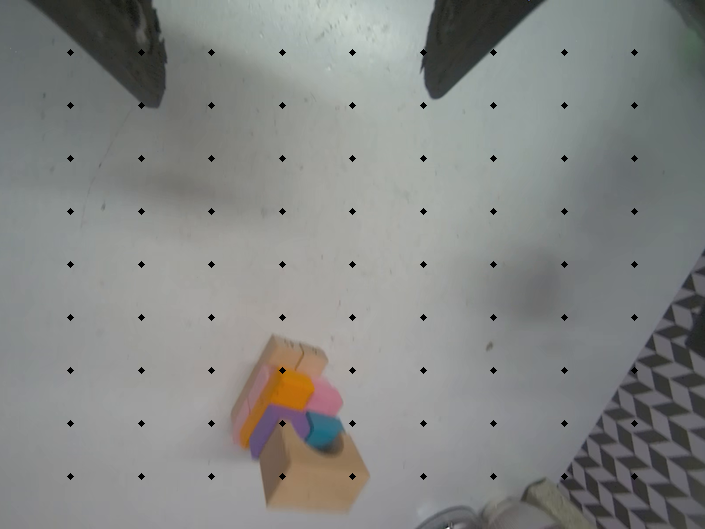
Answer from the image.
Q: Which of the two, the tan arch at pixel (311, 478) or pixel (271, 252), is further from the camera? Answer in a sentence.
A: Of the tan arch at pixel (311, 478) and pixel (271, 252), the camera is farther from pixel (271, 252).
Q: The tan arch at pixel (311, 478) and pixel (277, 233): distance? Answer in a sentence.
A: A straight line from the tan arch at pixel (311, 478) to pixel (277, 233) would be 14.2 cm long.
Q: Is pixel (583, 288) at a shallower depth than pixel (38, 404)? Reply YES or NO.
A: NO
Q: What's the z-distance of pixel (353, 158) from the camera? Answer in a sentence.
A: The depth at pixel (353, 158) is 20.2 cm.
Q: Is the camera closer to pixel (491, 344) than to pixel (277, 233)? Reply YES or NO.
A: NO
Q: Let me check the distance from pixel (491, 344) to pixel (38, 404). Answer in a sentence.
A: As the crow flies, pixel (491, 344) to pixel (38, 404) is 38.9 cm.
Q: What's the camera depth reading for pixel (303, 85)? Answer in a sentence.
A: From the viewpoint of this photo, pixel (303, 85) is 17.4 cm away.
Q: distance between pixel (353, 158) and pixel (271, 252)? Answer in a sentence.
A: Going straight from pixel (353, 158) to pixel (271, 252) covers 8.4 cm.
